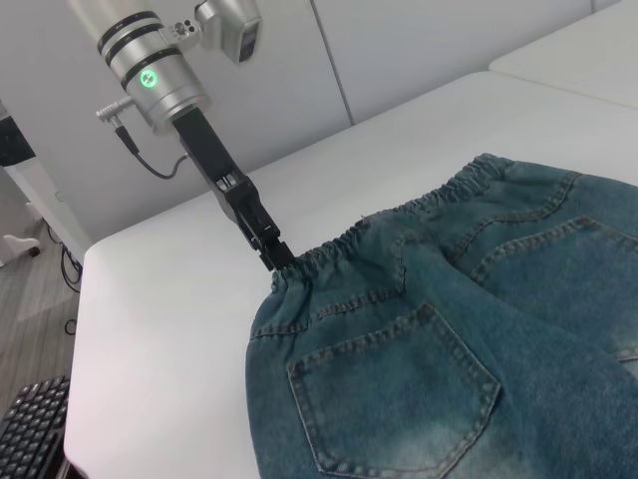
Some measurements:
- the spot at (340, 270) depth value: 0.522m
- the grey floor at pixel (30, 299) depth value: 2.404m
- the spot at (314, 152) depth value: 0.830m
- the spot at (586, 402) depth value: 0.312m
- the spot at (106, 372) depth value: 0.531m
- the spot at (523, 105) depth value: 0.717m
